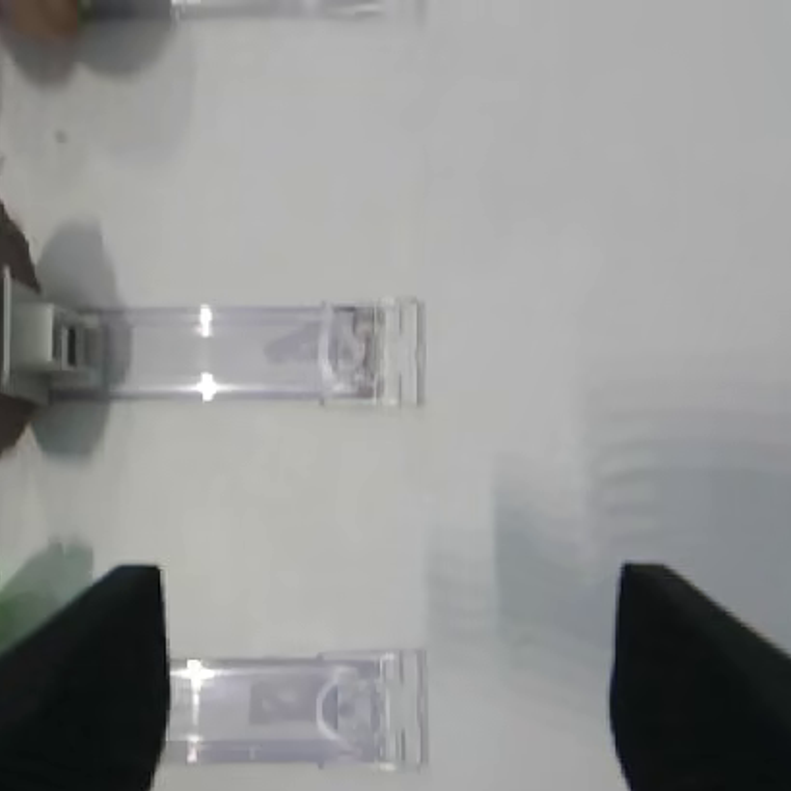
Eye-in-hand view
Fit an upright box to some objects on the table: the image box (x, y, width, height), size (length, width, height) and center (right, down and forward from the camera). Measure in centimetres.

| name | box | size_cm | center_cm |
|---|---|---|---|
| clear plastic rail | [0, 276, 424, 131] | [13.8, 3.8, 4.2] | [-6.0, -1.8, 32.8] |

